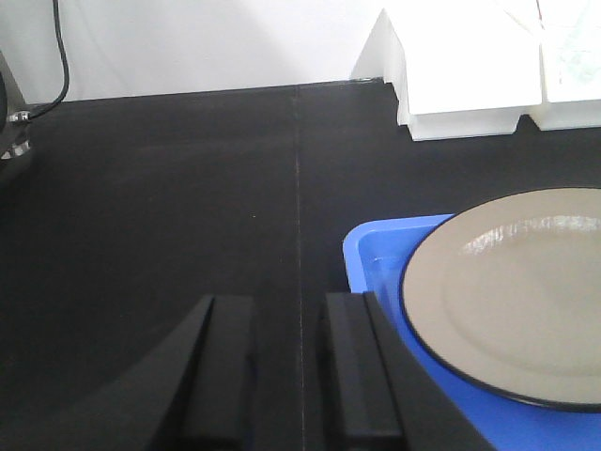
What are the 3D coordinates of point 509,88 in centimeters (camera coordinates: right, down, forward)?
(25.9, -13.7, 55.0)

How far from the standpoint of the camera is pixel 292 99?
2.398 ft

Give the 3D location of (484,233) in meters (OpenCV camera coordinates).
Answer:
(0.160, 0.023, 0.382)

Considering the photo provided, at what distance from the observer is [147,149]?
65.3 centimetres

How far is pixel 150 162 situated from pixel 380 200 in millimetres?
313

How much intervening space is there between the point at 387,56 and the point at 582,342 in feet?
1.689

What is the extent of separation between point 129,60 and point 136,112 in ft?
0.281

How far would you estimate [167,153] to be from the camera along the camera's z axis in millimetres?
640

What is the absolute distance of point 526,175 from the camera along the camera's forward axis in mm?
523

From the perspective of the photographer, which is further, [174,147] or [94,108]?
[94,108]

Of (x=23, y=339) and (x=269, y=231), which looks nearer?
(x=23, y=339)

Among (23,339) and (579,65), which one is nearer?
(23,339)

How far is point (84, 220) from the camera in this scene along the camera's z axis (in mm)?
540

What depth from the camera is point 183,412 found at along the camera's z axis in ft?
0.250

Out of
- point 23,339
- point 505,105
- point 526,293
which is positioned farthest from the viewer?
point 505,105

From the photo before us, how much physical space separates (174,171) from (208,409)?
0.548m

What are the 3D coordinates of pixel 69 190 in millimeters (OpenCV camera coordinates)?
(-277, -19, 593)

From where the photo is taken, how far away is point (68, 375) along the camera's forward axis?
379 millimetres

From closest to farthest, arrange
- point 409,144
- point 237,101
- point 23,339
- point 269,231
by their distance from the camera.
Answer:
point 23,339 < point 269,231 < point 409,144 < point 237,101

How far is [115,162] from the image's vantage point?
635 mm

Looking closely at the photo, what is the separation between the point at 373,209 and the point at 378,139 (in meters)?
0.148

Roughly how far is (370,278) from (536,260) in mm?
136

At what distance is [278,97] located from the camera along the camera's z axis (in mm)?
742
